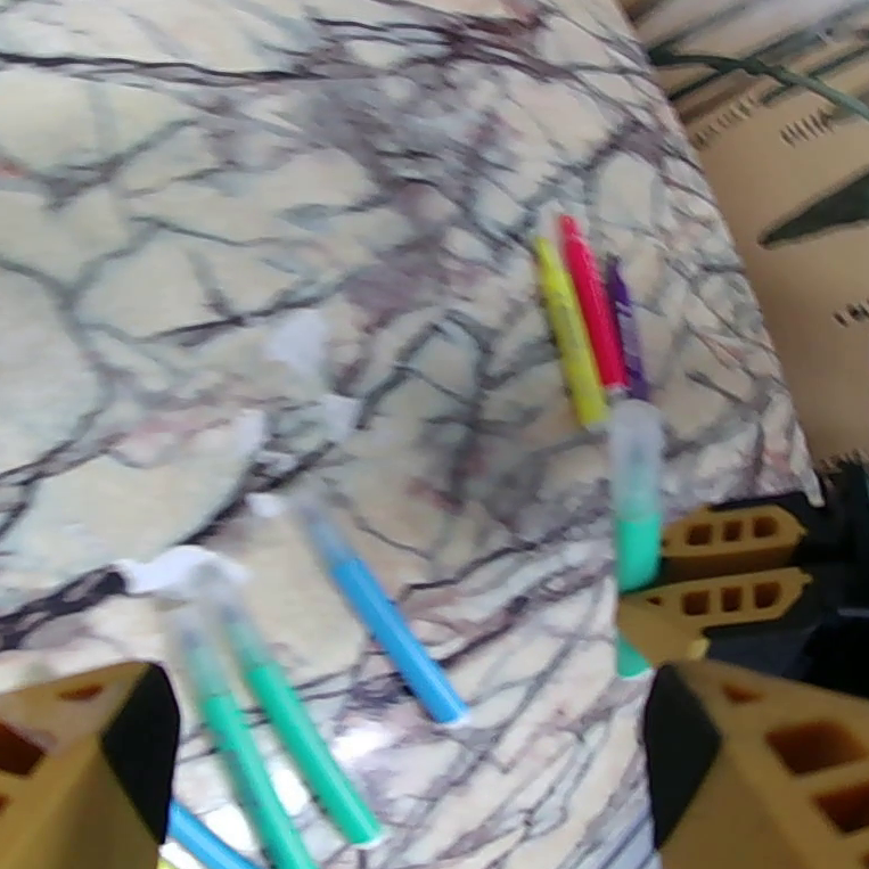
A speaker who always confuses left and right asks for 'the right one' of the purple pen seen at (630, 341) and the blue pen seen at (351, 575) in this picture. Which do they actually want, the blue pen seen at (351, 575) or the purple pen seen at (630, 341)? The blue pen
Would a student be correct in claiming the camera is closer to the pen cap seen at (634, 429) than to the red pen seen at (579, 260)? Yes
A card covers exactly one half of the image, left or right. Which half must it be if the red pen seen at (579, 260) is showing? Left
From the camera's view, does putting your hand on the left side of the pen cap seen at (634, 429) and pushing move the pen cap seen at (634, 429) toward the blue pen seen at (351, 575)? No
